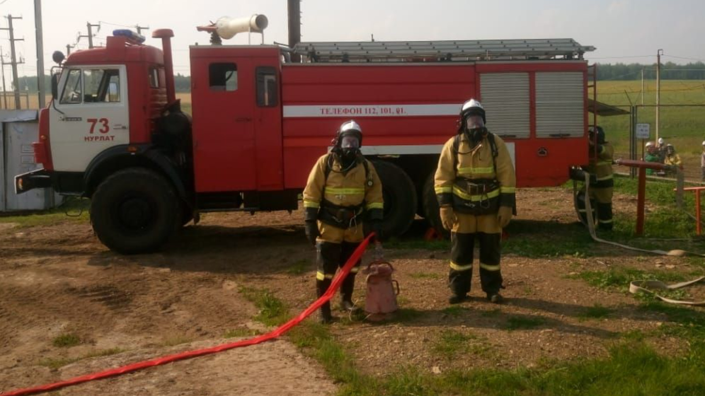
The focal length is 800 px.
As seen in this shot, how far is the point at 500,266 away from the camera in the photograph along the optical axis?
8.61m

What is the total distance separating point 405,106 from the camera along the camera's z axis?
11.3 meters

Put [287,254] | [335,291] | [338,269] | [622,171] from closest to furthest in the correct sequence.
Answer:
[335,291]
[338,269]
[287,254]
[622,171]

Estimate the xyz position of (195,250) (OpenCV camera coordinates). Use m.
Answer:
(-2.32, 0.78, 11.87)

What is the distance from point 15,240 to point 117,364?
7.82m

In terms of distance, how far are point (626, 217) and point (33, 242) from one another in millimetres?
9676

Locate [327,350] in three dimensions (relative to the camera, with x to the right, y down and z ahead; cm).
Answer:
(-20, 121, 634)

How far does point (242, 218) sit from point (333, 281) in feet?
25.1

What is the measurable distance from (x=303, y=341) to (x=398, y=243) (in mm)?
4712

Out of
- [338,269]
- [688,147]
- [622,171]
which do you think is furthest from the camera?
[688,147]

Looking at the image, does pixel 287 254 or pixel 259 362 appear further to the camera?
pixel 287 254

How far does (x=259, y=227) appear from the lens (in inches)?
544

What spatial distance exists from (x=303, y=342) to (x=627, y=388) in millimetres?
2616

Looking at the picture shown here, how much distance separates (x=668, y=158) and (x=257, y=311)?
15542 mm

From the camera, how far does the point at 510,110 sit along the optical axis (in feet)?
37.5

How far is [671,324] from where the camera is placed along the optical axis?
6789 mm

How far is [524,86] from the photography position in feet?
37.6

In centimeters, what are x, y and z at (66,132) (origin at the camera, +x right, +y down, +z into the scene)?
(-399, -92, 1116)

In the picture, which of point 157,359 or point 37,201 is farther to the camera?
point 37,201

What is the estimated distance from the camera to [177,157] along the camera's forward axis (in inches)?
456

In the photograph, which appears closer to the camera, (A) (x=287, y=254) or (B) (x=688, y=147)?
(A) (x=287, y=254)

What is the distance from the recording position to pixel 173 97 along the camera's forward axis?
12078 mm

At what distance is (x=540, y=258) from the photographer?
10.0 m
